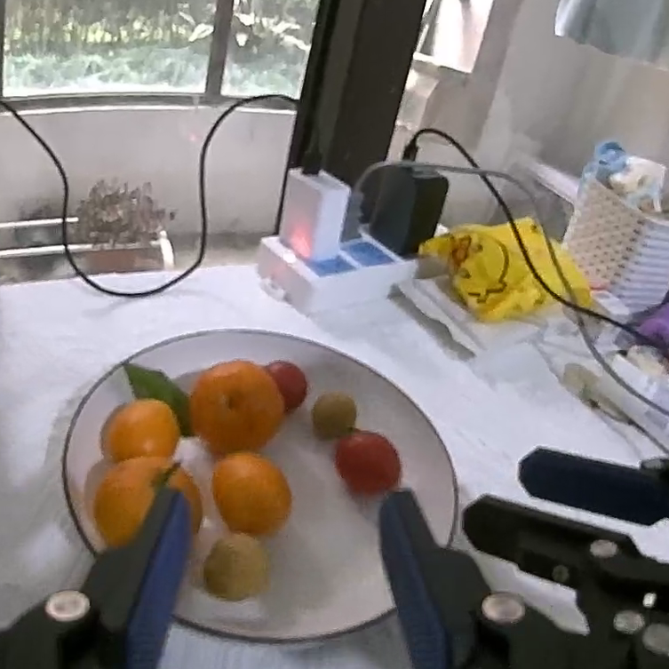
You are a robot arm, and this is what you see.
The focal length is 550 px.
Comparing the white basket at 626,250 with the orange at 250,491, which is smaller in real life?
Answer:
the orange
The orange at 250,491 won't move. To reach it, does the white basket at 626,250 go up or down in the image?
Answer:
down
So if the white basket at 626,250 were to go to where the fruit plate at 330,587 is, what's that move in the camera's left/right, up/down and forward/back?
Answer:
11.3 in left, 7.8 in down and 7.4 in back
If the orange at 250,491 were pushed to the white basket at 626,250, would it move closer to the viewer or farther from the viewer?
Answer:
farther
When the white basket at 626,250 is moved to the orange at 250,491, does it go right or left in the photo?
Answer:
left
